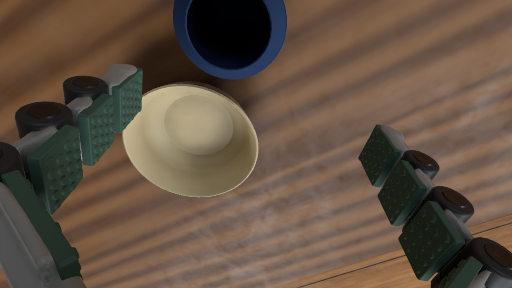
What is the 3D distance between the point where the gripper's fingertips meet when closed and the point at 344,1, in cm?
18.7

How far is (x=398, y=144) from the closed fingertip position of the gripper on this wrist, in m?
0.066

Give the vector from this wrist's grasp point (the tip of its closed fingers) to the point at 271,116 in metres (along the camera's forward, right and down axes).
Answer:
(0.190, 0.016, -0.018)

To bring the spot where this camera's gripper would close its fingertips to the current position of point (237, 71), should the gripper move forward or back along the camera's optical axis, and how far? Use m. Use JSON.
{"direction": "forward", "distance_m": 0.067}

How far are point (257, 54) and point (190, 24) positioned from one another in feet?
0.199

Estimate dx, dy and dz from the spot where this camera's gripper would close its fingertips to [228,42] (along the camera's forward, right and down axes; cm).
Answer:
(14.1, -2.9, -8.6)

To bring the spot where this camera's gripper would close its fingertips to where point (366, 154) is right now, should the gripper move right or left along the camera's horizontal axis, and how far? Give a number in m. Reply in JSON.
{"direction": "right", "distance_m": 0.056}

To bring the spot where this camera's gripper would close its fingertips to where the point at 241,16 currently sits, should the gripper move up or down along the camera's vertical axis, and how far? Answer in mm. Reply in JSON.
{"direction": "up", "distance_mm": 106}

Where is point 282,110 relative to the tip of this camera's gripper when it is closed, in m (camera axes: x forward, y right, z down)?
(0.185, 0.028, -0.024)

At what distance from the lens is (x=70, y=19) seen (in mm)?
286

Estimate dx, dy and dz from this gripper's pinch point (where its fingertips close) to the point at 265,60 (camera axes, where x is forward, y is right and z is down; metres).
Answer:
(0.065, 0.005, -0.047)

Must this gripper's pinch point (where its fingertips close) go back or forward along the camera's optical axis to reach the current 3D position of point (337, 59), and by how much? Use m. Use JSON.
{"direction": "forward", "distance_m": 0.152}

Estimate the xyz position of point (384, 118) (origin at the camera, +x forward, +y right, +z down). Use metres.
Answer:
(0.337, 0.147, -0.029)

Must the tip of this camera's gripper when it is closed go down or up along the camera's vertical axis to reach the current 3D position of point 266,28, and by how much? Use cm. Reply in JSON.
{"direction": "up", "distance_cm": 9.7}

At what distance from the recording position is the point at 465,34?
0.285m

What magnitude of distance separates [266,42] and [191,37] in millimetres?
69

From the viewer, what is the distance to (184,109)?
1.079 feet

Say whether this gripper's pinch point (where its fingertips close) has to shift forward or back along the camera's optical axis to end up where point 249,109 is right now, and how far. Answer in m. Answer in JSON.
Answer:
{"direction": "forward", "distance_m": 0.186}

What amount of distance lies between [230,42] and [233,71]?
0.088 meters

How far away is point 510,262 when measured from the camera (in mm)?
85
